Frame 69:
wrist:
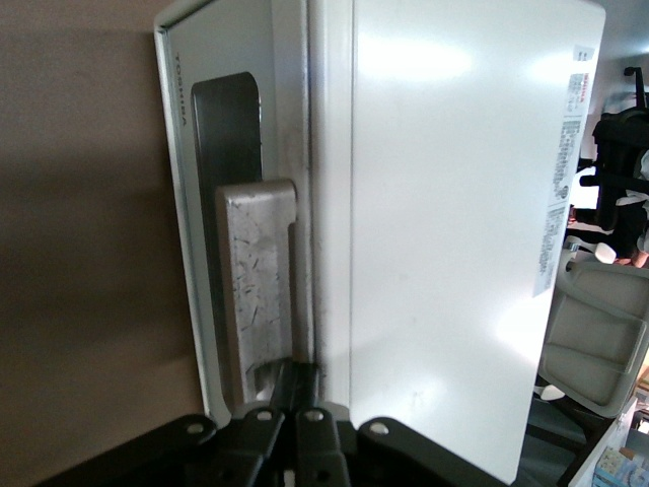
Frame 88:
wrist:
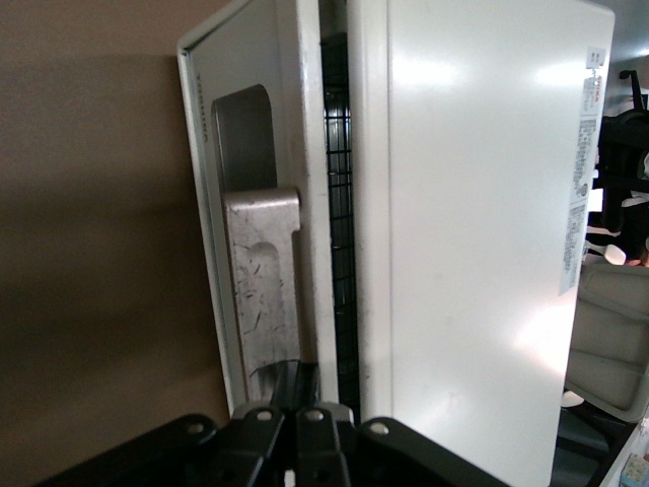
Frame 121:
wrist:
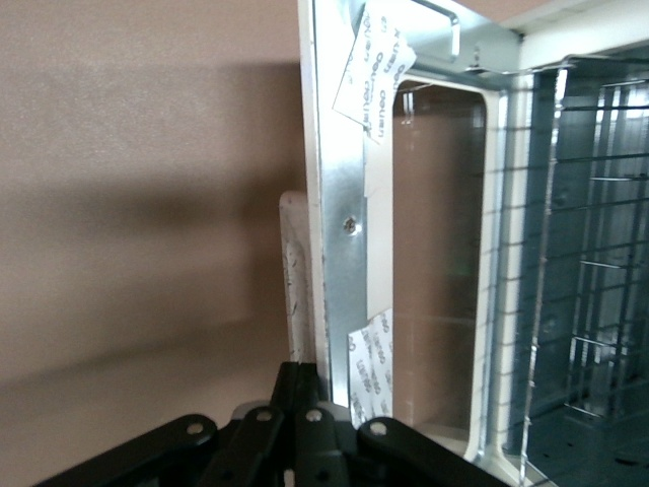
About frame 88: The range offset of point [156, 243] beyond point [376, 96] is 16.4 centimetres.
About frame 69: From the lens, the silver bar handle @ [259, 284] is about 14.4 centimetres away.
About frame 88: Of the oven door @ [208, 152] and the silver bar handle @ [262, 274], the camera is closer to the silver bar handle.
